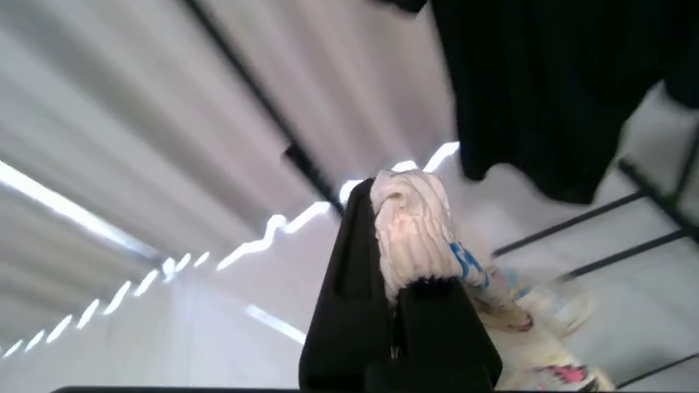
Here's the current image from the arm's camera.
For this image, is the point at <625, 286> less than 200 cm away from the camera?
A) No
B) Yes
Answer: B) Yes
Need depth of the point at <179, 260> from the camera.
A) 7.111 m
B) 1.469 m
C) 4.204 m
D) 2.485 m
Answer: B) 1.469 m
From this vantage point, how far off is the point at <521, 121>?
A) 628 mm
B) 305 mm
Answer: A) 628 mm
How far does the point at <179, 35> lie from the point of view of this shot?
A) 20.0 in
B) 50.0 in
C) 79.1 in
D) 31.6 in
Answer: D) 31.6 in
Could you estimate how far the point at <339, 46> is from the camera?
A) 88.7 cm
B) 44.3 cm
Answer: A) 88.7 cm
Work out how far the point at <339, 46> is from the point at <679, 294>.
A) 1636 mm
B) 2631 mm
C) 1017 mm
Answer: C) 1017 mm
